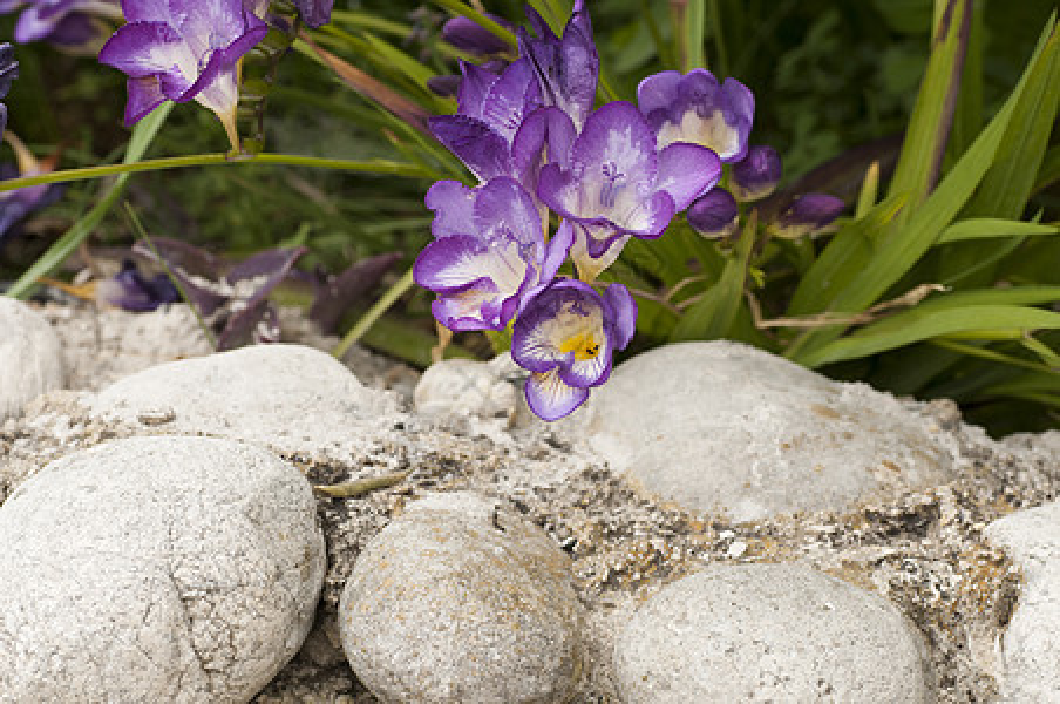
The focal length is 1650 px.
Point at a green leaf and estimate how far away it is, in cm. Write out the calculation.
Pixel: (721, 296)
Edge pixels: (692, 339), (756, 221)
Size in the image = √((756 − 692)² + (339 − 221)²) = 134 px
Real size ≈ 5.3 cm
Distance = focal length × real size / size in the image = 1650 × 5.3 / 134 = 65.3 cm
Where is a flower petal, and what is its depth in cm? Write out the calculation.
Pixel: (688, 172)
Edge pixels: (667, 191), (711, 151)
Size in the image = √((711 − 667)² + (191 − 151)²) = 59 px
Real size ≈ 1.9 cm
Distance = focal length × real size / size in the image = 1650 × 1.9 / 59 = 53.1 cm
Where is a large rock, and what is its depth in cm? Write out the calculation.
Pixel: (753, 432)
Edge pixels: (589, 409), (950, 461)
Size in the image = √((950 − 589)² + (461 − 409)²) = 365 px
Real size ≈ 13.6 cm
Distance = focal length × real size / size in the image = 1650 × 13.6 / 365 = 61.5 cm
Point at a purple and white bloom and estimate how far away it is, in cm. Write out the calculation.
Pixel: (622, 184)
Edge pixels: (564, 217), (690, 144)
Size in the image = √((690 − 564)² + (217 − 144)²) = 146 px
Real size ≈ 4.6 cm
Distance = focal length × real size / size in the image = 1650 × 4.6 / 146 = 52.0 cm
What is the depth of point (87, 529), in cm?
53.5
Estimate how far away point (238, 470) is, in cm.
55.9
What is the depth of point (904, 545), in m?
0.58
